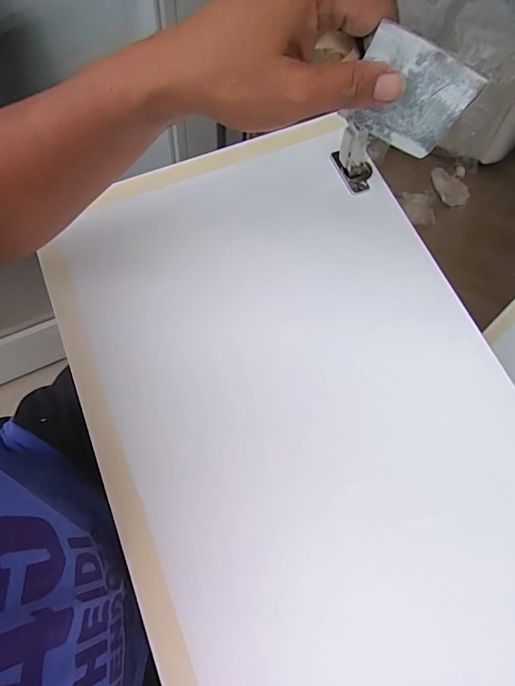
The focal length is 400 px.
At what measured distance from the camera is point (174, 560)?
0.462 m

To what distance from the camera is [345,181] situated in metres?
0.451

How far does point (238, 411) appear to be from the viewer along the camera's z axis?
503 mm

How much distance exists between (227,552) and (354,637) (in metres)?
0.157

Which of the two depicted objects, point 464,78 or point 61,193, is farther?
point 61,193

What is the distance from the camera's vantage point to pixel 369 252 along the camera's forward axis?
1.429ft

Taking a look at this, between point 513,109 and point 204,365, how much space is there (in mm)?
1346

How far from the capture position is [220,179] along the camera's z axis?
0.446m

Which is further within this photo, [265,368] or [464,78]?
[265,368]

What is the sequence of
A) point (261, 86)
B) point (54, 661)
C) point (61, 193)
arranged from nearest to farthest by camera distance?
point (261, 86)
point (54, 661)
point (61, 193)

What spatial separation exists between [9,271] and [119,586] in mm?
611

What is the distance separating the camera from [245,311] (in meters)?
0.476

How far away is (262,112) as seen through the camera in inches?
8.79

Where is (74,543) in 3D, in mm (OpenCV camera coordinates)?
(-129, 141, 283)

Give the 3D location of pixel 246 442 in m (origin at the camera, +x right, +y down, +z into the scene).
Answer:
(-0.014, 0.126, 0.505)

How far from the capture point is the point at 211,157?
18.00 inches

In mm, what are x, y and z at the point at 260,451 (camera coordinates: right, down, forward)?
(4, 135, 503)

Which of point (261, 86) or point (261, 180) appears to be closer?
point (261, 86)

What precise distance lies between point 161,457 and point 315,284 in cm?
27.9

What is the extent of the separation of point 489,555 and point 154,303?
45.4 cm

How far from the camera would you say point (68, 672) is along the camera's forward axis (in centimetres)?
23.9

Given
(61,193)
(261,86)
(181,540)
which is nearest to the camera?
(261,86)

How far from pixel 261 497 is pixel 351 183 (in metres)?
0.386
